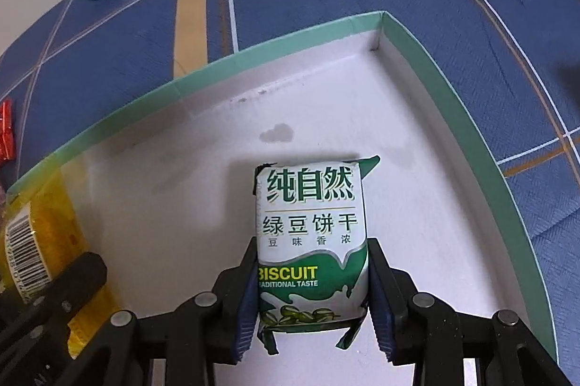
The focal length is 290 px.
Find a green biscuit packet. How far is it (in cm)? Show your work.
Location: (309, 207)
Opposite edges: (258, 256), (367, 254)
Apparent size = sqrt((367 - 258)^2 + (256 - 254)^2) = 109 px
True size ≈ 3.9 cm
Depth = focal length * true size / apparent size = 290 * 3.9 / 109 = 10.4 cm
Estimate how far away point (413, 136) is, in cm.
14.4
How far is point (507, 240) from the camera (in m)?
0.107
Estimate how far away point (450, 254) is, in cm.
12.4
